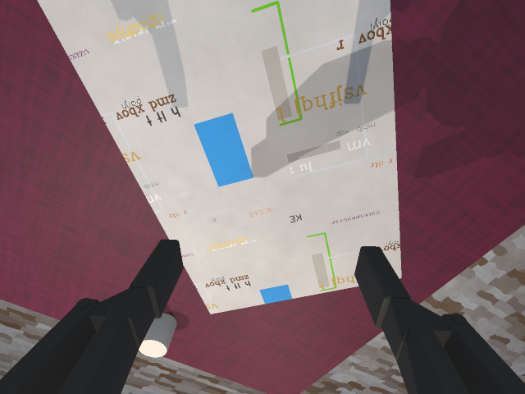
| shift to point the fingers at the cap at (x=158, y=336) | Left: 114 millimetres / down: 150 millimetres. |
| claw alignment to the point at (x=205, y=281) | Left: 66 millimetres / down: 99 millimetres. |
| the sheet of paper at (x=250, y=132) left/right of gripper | Left. |
